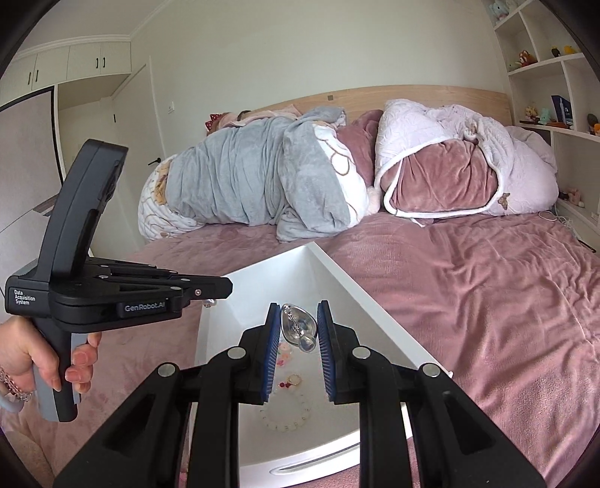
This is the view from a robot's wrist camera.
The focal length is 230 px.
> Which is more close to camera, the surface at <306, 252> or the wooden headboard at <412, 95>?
Between the surface at <306, 252> and the wooden headboard at <412, 95>, the one closer to the camera is the surface at <306, 252>.
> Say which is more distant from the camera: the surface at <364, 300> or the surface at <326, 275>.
Between the surface at <364, 300> and the surface at <326, 275>, the more distant from the lens is the surface at <326, 275>.
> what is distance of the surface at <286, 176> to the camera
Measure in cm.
From the lens, the surface at <286, 176> is about 62.5 centimeters away.
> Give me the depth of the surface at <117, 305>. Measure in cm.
Relative to the camera, the surface at <117, 305> sits at a depth of 8.5 centimeters.
